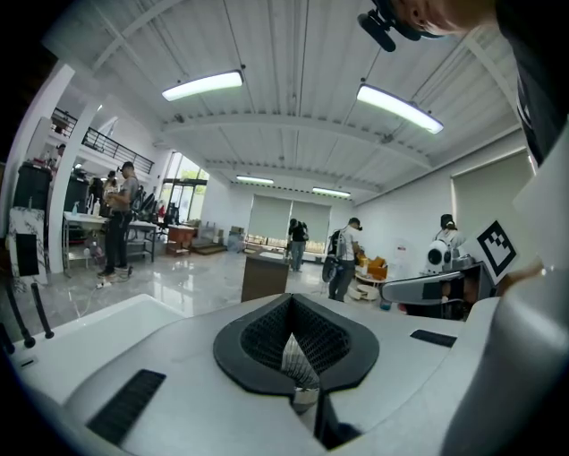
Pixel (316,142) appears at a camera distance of 7.9 ft.
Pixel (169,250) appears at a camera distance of 9.6 ft.
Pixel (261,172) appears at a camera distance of 12.5 ft.
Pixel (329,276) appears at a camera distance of 7.0 ft.
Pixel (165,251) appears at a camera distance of 9.6 ft.
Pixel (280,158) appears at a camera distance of 10.6 ft.
